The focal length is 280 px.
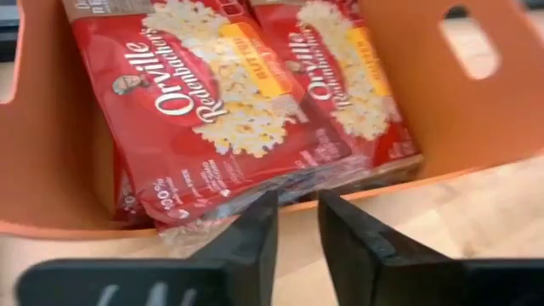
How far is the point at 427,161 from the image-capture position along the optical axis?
0.212m

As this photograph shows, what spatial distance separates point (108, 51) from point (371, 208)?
0.676 feet

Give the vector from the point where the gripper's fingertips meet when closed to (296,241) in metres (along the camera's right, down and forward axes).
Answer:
(0.005, 0.042, 0.085)

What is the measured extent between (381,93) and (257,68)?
97 millimetres

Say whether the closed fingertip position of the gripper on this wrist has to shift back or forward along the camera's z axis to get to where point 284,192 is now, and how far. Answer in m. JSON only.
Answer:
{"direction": "forward", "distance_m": 0.042}

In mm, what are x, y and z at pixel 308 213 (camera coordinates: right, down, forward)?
(25, 43, 205)

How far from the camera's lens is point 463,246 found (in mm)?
226

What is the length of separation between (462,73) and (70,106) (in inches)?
9.83

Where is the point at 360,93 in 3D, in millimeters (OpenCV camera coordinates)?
(62, -45, 196)

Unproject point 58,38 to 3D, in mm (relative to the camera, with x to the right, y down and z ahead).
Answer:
(-117, -63, 147)

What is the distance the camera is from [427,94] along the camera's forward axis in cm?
21.3

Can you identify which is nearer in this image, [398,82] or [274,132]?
[274,132]

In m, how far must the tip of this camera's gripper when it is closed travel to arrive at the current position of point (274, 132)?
0.057

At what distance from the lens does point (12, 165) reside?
10.0 cm

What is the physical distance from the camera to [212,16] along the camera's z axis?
171 mm

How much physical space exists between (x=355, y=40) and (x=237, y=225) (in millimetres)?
189

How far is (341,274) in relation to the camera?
0.080 meters

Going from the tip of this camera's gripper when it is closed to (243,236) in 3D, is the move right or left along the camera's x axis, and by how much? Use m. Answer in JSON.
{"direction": "left", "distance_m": 0.018}

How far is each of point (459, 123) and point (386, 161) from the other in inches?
2.33

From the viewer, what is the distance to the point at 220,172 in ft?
0.454

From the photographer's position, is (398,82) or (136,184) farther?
(398,82)

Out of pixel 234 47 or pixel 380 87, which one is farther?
pixel 380 87

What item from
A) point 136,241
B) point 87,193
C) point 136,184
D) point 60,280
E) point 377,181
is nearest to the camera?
point 60,280

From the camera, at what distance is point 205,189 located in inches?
5.22

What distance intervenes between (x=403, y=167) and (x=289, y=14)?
0.136m

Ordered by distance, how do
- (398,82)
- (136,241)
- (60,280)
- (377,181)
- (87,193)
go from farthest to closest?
1. (398,82)
2. (377,181)
3. (136,241)
4. (87,193)
5. (60,280)

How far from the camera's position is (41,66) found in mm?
129
